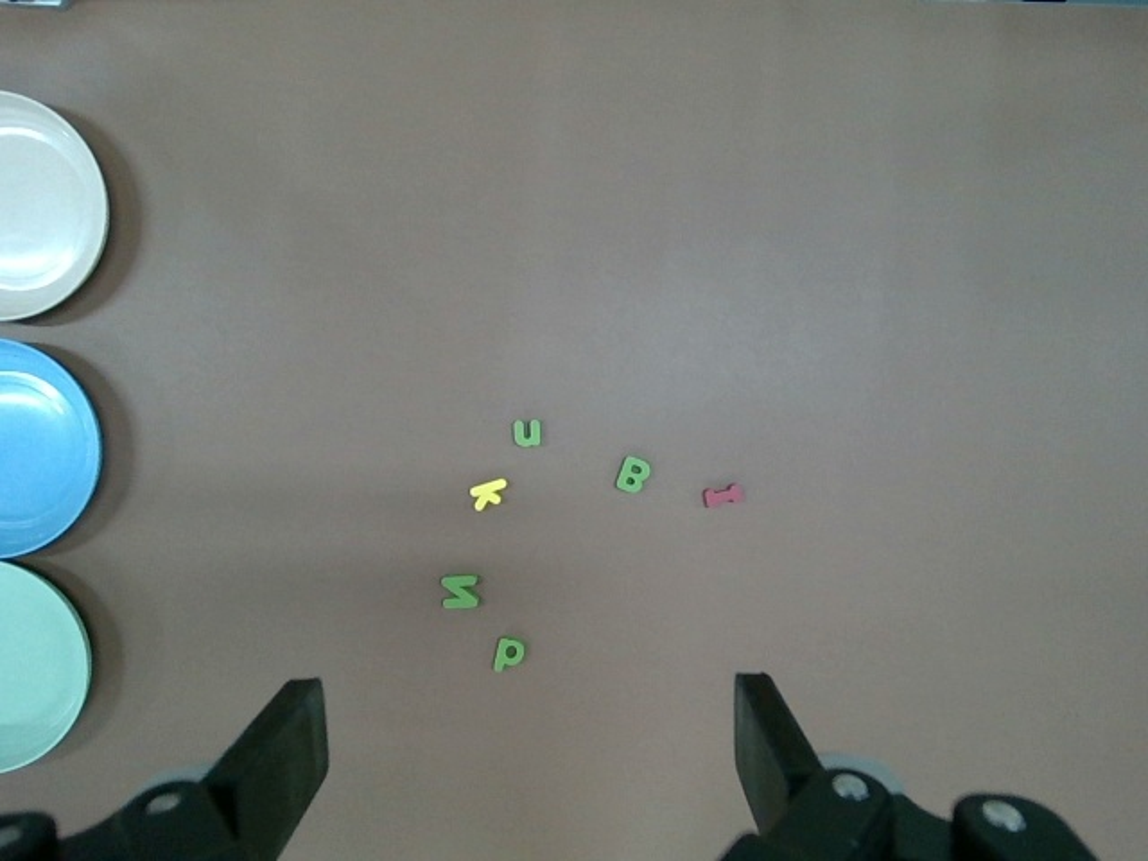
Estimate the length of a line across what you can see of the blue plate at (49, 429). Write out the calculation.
Real size ~ 16.3 cm
Edge pixels: (51, 359), (51, 540)
Size in the image = 540 - 359 = 181 px
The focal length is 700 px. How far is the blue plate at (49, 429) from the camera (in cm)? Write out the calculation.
Distance = focal length * real size / size in the image = 700 * 16.3 / 181 = 63.0 cm
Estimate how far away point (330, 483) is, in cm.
63.6
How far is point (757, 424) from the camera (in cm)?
63.0
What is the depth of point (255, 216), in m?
0.625
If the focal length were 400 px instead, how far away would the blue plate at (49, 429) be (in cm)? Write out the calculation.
Distance = focal length * real size / size in the image = 400 * 16.3 / 181 = 36.0 cm
